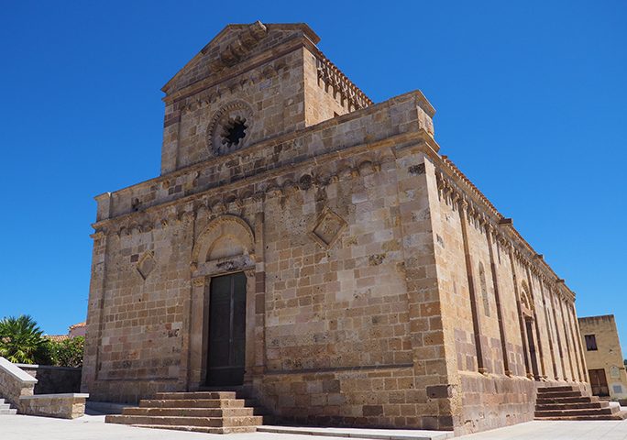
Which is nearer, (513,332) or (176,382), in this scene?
(176,382)

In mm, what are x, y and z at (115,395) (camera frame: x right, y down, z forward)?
(-5007, 4449, 13555)

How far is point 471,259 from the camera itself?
12.1 meters

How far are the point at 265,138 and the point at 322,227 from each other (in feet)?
11.5

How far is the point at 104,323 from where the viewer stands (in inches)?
580

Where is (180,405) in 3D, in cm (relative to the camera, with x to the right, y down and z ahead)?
(-265, 369, 1064)

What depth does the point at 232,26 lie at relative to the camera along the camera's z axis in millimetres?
15484

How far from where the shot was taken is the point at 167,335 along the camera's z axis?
13.2m

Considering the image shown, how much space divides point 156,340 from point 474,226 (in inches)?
331

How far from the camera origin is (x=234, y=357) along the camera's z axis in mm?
12164

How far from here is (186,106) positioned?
16000 millimetres

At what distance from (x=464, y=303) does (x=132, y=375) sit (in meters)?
8.38

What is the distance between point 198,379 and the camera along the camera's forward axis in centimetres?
1233

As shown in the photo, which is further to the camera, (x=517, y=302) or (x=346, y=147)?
(x=517, y=302)

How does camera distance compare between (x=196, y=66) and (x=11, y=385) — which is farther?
(x=196, y=66)

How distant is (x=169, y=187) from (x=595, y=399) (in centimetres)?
1329

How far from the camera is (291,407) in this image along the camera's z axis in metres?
10.6

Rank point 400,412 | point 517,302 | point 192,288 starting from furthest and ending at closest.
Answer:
point 517,302
point 192,288
point 400,412

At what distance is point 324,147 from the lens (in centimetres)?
1201

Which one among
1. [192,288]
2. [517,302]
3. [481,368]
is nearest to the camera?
[481,368]

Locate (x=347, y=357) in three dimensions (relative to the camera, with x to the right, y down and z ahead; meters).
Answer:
(0.67, 2.67, 10.37)

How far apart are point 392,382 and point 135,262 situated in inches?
325

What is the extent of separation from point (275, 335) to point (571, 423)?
7.19m
